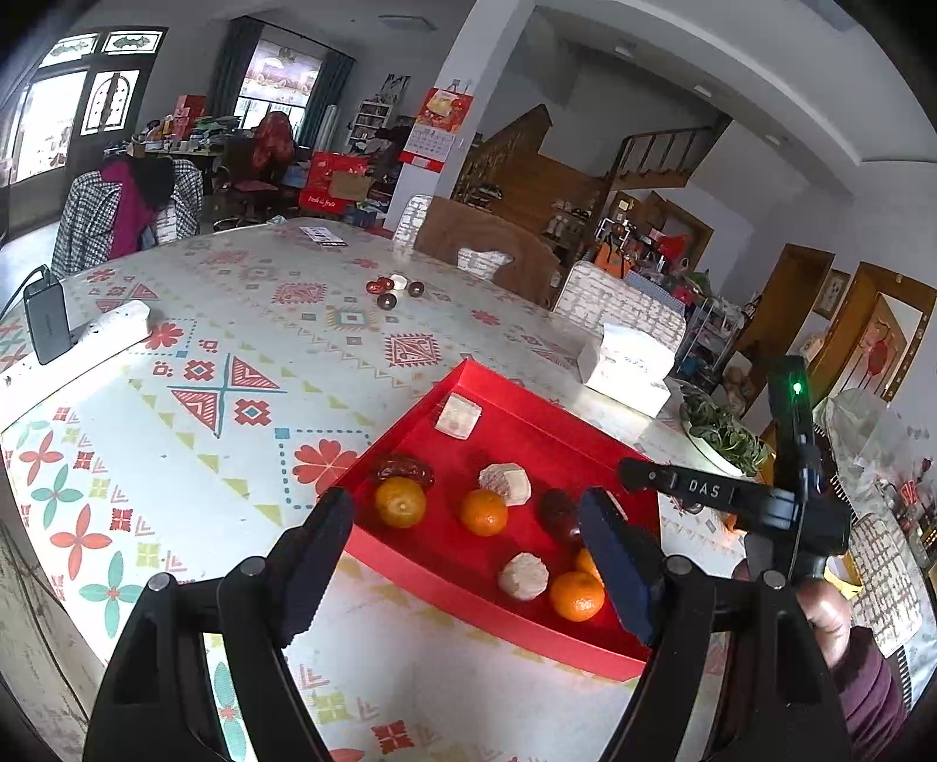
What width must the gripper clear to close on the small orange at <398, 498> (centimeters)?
3.1 cm

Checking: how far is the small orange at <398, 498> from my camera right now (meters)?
0.208 m

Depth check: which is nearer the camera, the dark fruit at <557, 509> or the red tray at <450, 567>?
The red tray

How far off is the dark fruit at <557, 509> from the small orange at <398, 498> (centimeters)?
12.3 cm

